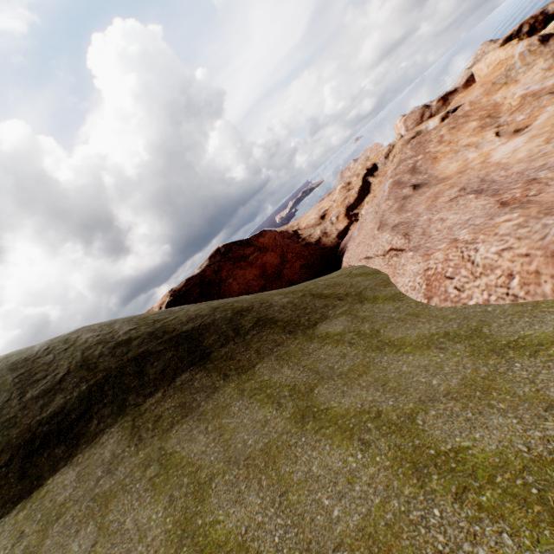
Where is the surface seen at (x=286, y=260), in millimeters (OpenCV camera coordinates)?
(988, -1742, 30125)

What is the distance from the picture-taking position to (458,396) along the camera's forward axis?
5031 mm

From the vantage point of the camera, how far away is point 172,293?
78.0 feet

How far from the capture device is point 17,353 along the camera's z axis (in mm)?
14273

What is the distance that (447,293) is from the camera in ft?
29.4

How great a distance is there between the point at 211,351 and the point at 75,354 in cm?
689

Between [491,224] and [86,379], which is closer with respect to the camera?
[491,224]

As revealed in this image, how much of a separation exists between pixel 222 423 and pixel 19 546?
5.31 metres

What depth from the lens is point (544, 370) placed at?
15.1 feet

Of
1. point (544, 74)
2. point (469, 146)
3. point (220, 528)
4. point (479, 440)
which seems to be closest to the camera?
point (479, 440)

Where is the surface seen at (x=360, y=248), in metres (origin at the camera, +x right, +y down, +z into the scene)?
(7.39, -2.57, 24.52)

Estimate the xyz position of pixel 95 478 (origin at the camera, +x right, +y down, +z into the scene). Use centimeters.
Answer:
(-501, 556, 765)

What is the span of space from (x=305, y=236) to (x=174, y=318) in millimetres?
27927

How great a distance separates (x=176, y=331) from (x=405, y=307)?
1012 cm

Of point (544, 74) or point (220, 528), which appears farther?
point (544, 74)

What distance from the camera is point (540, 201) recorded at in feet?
27.0

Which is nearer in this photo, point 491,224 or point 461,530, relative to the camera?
point 461,530

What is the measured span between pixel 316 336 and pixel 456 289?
4974 millimetres

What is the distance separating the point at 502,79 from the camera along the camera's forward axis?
26562 millimetres

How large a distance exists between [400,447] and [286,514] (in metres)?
2.16

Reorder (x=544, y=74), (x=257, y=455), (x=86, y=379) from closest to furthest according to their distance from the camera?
(x=257, y=455)
(x=86, y=379)
(x=544, y=74)

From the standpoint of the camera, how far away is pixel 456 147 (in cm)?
2195

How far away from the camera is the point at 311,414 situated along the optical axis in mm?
6672
